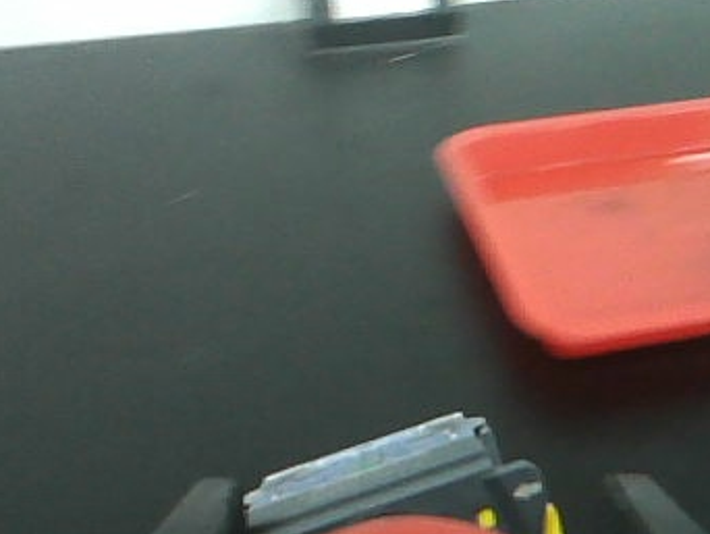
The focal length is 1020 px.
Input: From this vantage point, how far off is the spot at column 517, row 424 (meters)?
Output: The depth of the spot at column 517, row 424 is 0.520 meters.
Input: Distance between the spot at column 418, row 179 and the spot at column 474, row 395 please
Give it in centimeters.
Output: As the crow flies, the spot at column 418, row 179 to the spot at column 474, row 395 is 25.1 centimeters.
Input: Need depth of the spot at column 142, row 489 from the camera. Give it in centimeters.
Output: The z-distance from the camera to the spot at column 142, row 489 is 50.8 centimeters.
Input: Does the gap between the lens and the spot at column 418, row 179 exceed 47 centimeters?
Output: yes
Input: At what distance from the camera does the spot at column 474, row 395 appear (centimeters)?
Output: The spot at column 474, row 395 lies at roughly 54.2 centimeters from the camera.
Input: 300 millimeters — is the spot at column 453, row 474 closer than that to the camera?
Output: yes
